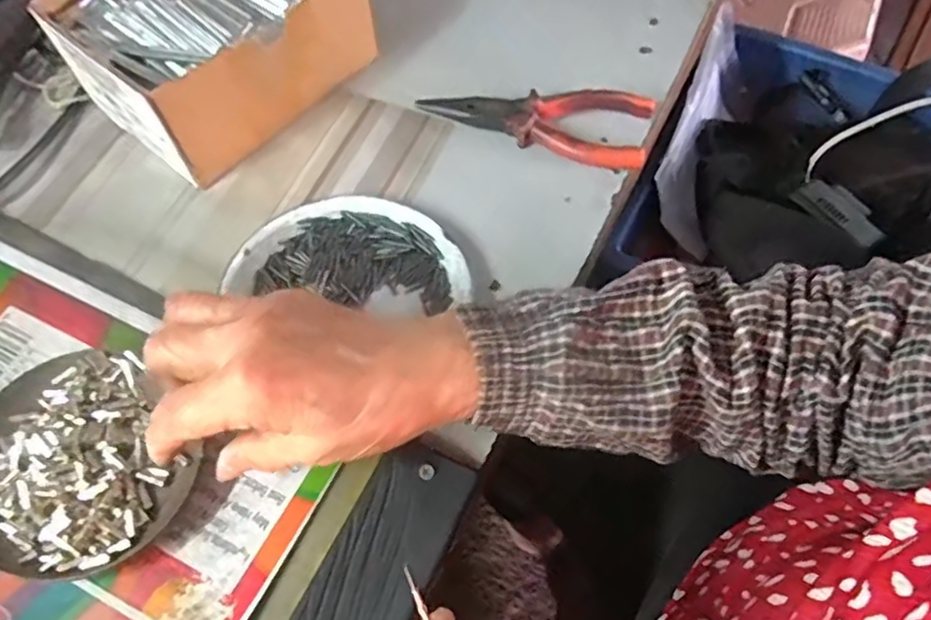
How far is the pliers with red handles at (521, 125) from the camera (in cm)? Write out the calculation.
Opposite edges: (416, 103), (645, 149)
Actual size: about 14.8 cm
Size in pixels = sqrt((645 - 416)^2 + (149 - 103)^2) = 234 px
Focal length: about 650 px
Depth = focal length * actual size / size in pixels = 650 * 14.8 / 234 = 41.1 cm
